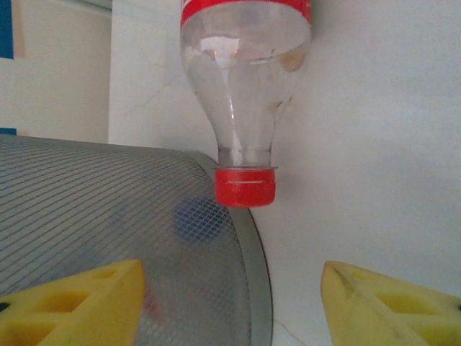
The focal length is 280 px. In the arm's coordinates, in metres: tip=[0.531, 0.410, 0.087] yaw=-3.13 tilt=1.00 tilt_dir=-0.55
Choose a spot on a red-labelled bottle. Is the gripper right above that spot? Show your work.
Red-labelled bottle: pixel (245, 87)
Spot straight below the gripper: (343, 245)
Gap right in the picture ≈ -0.019 m
Gap up in the picture ≈ 0.070 m
Picture right, in the arm's axes = (cos(yaw), sin(yaw)) = (cos(-3.13), sin(-3.13)) = (-1.000, -0.012)
Picture up, in the arm's axes = (-sin(yaw), cos(yaw)) = (0.012, -1.000)
Move = gap right * picture right + gap up * picture up = -0.019 * (-1.000, -0.012) + 0.070 * (0.012, -1.000) = (0.020, -0.070) m
New position = tip + move = (0.531, 0.410) + (0.020, -0.070) = (0.551, 0.340) m
Length of the move = sqrt(0.020^2 + (-0.070)^2) = 0.073 m
Lined up (within 0.02 m)? 0.073 >= 0.02, so no
